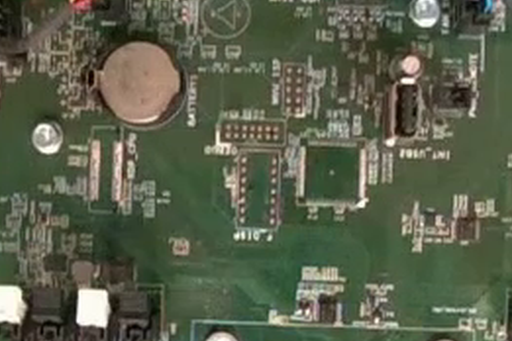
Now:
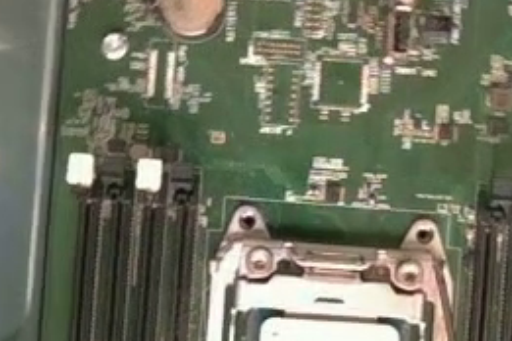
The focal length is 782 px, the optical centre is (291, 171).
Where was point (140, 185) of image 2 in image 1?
[82, 321]
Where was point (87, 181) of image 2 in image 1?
[15, 319]
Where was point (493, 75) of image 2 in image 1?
out of view
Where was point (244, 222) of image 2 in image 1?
out of view
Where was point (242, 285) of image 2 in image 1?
out of view
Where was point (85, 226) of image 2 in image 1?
out of view
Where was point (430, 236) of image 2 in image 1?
out of view
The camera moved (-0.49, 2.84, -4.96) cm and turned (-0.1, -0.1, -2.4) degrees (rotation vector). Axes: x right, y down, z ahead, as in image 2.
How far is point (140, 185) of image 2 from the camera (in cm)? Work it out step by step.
Match in image 1: (82, 321)
Lens distortion: small
With the camera's turn undone = (82, 321) rotated by (0.1, 0.1, 2.4) degrees = (77, 311)
Disparity in y = 311 - 185 = 126 px
Pixels from centre = 311 - 171 = 140 px
Depth = (focal length × move down - pixels from centre × move ahead) / disparity = (782 × 2.84 - 140 × (-4.96)) / 126 = (2220.88 - (-694.4)) / 126 = 2915.28 / 126 = 23.1 cm
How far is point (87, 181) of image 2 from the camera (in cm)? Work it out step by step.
Match in image 1: (15, 319)
Lens distortion: small
With the camera's turn undone = (15, 319) rotated by (0.1, 0.1, 2.4) degrees = (11, 306)
Disparity in y = 306 - 181 = 125 px
Pixels from centre = 306 - 171 = 135 px
Depth = (focal length × move down - pixels from centre × move ahead) / disparity = (782 × 2.84 - 135 × (-4.96)) / 125 = (2220.88 - (-669.6)) / 125 = 2890.48 / 125 = 23.1 cm
